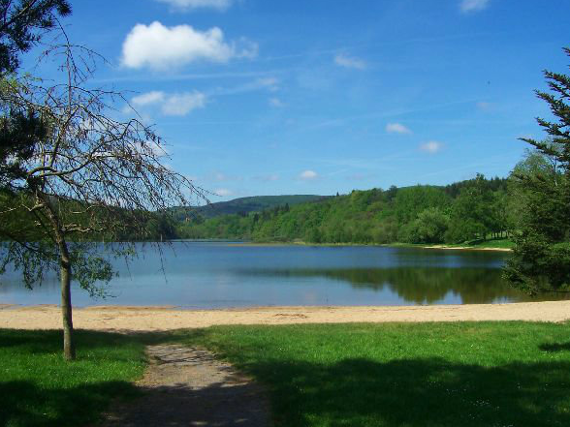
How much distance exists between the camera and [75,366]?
8607 mm

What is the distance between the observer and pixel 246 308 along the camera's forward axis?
2791 centimetres

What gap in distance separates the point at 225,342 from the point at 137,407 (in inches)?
231

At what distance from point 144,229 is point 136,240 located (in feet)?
2.03

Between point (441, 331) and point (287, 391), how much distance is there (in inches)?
306

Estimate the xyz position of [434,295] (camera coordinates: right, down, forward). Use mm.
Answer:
(9752, 5365, 33810)

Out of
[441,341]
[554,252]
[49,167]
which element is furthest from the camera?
[441,341]

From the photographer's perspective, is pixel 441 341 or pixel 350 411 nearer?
pixel 350 411

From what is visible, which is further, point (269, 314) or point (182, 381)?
point (269, 314)

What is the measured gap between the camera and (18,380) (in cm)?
744

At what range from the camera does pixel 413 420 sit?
584cm

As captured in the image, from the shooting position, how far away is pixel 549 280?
9869 millimetres

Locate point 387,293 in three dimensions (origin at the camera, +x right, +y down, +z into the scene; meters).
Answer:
(6.93, 5.45, 35.19)

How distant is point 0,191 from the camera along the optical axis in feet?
21.2

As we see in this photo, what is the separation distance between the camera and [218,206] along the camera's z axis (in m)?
7.70

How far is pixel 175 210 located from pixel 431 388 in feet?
14.4

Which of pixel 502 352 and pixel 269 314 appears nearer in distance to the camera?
pixel 502 352

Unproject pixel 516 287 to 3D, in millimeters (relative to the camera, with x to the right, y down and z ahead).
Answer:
(4668, 1487, 10480)

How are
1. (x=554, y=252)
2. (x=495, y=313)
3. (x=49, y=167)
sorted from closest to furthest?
(x=49, y=167), (x=554, y=252), (x=495, y=313)

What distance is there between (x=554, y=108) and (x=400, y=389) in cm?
580

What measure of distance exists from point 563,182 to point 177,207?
7.11 metres

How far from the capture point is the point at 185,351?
12123mm

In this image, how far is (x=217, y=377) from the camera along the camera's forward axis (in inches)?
353
